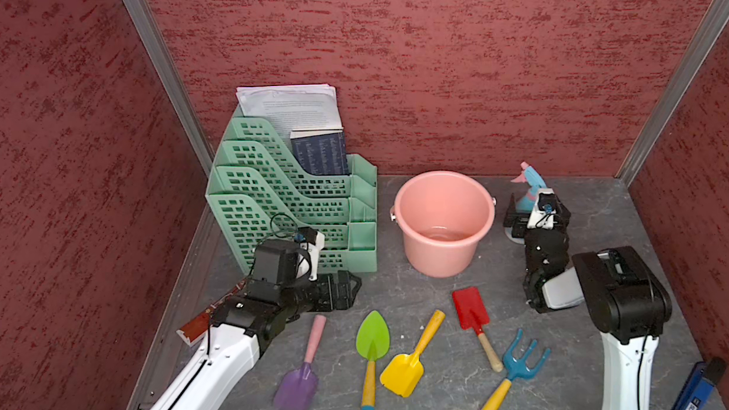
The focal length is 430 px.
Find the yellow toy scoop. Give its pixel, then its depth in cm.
(401, 374), 86.9 cm
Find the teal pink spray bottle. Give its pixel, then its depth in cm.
(530, 175), 98.1 cm
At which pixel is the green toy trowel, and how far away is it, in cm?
(373, 333), 92.7 cm
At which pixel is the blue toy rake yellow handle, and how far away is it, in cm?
(516, 370), 88.6 cm
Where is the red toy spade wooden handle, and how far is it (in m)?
(473, 314), 0.962 m
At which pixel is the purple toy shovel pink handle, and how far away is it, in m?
(294, 390), 0.850 m
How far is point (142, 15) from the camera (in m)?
0.880
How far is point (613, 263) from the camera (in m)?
0.674
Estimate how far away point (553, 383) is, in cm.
86.9
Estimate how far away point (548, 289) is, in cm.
81.1
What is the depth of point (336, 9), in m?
0.887
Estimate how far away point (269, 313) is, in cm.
57.8
